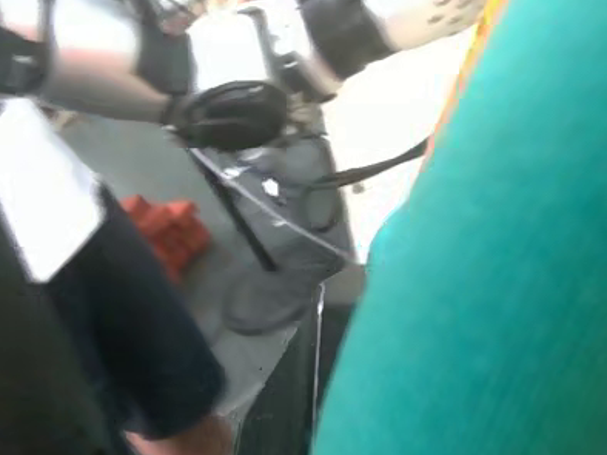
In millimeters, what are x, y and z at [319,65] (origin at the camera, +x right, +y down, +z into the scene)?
(10, -94, 356)

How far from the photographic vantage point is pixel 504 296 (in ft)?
0.178

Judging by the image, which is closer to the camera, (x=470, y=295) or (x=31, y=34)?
(x=470, y=295)

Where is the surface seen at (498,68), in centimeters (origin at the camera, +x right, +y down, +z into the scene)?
(1.9, -1.5, 5.8)

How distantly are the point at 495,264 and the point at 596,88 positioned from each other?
0.71 inches

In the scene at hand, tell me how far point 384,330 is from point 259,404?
0.020 meters

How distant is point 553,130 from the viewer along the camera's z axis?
5.4 cm

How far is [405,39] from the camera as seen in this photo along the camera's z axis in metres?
0.345

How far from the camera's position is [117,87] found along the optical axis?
345mm

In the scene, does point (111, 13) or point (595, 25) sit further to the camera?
point (111, 13)

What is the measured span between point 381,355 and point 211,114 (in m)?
0.311

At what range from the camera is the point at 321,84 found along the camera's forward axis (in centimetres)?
36.2

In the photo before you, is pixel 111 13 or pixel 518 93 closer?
pixel 518 93

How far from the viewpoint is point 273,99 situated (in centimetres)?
35.5

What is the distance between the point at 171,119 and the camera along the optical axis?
14.20 inches

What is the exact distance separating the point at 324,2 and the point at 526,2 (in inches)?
12.14

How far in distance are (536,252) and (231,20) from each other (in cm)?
33.8

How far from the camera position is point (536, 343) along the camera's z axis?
0.053m

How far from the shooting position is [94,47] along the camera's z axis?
0.334m

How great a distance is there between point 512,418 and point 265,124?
0.319m

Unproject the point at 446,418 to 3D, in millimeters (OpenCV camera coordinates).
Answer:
(13, 18, 55)
